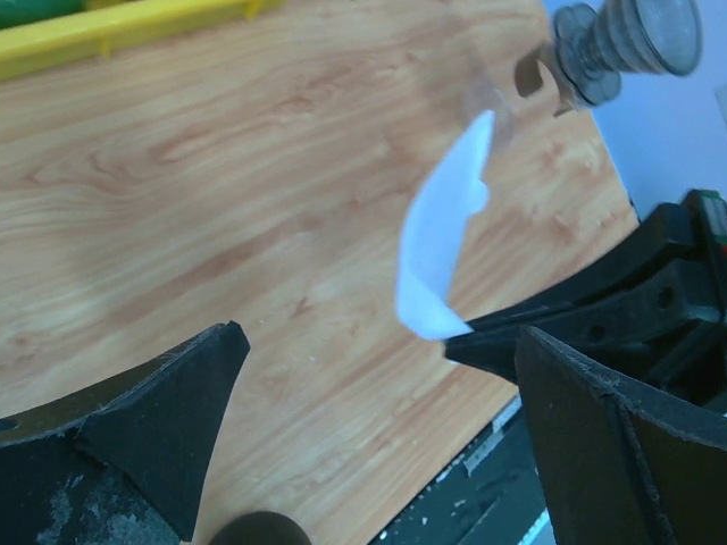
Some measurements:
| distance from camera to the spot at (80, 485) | 7.2 centimeters |
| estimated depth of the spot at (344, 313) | 43.7 centimeters |
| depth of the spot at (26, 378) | 31.8 centimeters |
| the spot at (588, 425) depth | 9.6 centimeters |
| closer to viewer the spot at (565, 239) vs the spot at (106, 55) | the spot at (106, 55) |
